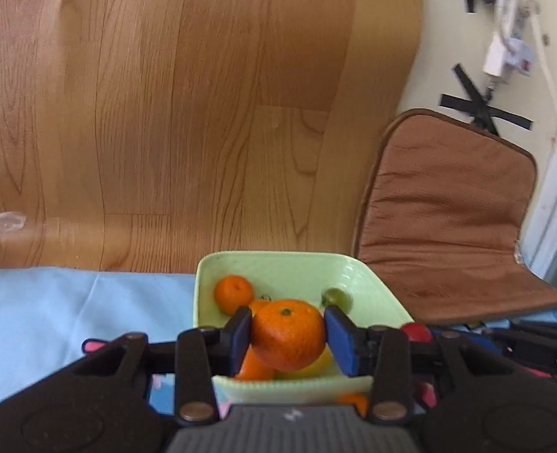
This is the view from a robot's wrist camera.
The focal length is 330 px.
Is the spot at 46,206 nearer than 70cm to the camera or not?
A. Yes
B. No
A
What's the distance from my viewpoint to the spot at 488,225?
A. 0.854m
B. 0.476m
B
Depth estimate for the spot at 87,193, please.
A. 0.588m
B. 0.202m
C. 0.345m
C
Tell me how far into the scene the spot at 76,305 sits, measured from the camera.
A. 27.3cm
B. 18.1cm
A
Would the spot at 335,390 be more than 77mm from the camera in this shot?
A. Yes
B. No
A
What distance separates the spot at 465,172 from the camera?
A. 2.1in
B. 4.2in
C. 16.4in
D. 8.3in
C
